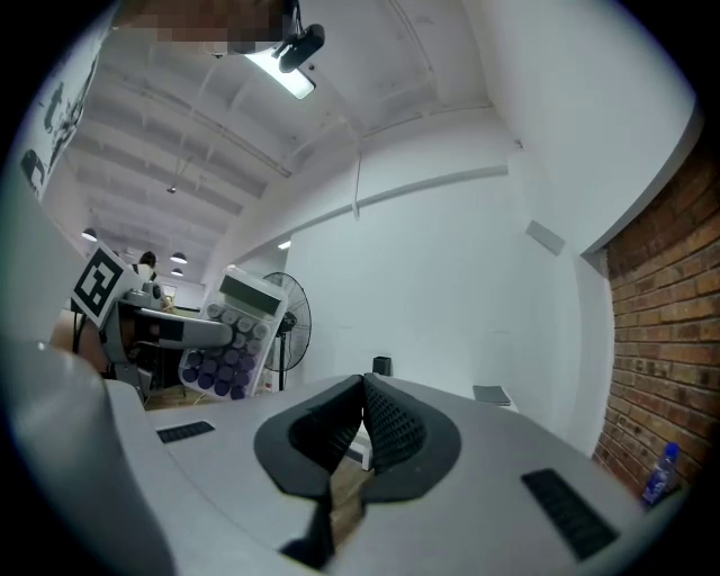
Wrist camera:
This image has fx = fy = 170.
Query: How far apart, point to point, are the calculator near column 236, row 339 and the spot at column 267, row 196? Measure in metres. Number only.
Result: 3.94
